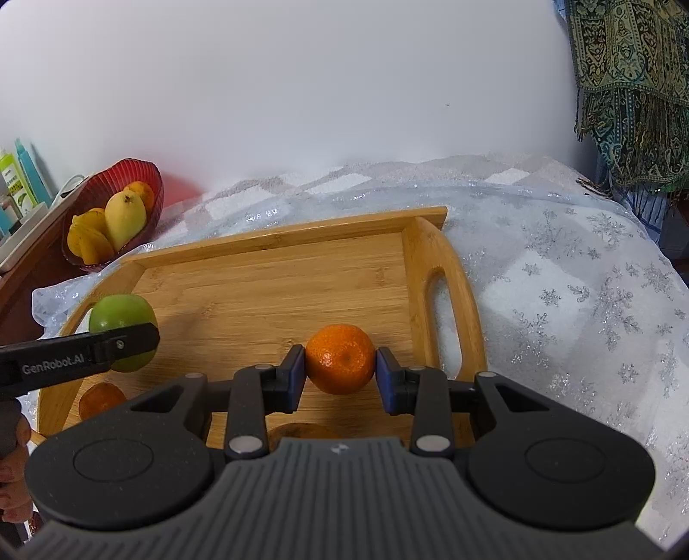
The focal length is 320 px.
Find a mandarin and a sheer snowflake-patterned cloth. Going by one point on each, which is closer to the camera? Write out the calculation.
Mandarin: pixel (340, 358), depth: about 13.3 cm
Sheer snowflake-patterned cloth: pixel (603, 301), depth: about 18.9 cm
Compare the depths: 13.3 < 18.9
Closer to the camera: mandarin
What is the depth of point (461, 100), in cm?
42.5
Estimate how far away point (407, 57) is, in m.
0.390
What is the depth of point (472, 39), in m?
0.353
